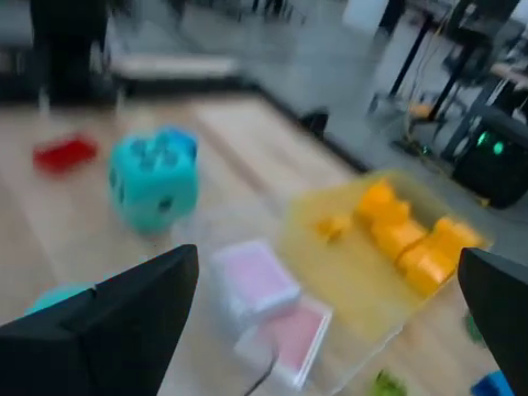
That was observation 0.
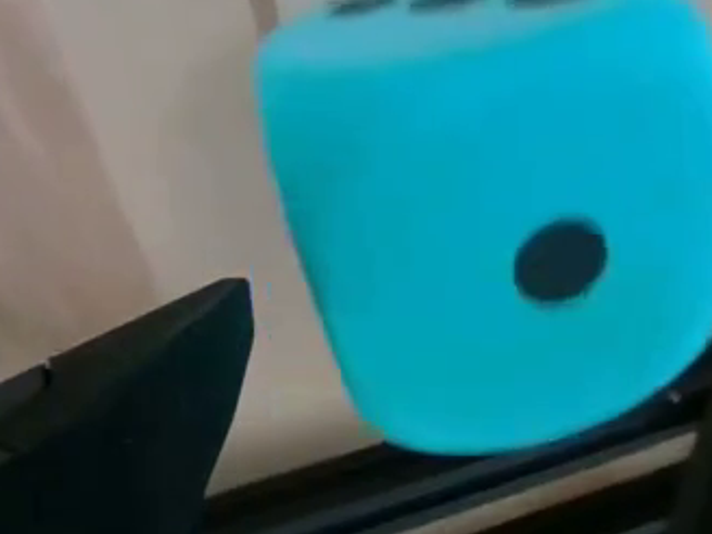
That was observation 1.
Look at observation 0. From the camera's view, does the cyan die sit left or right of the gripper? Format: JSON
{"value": "left"}
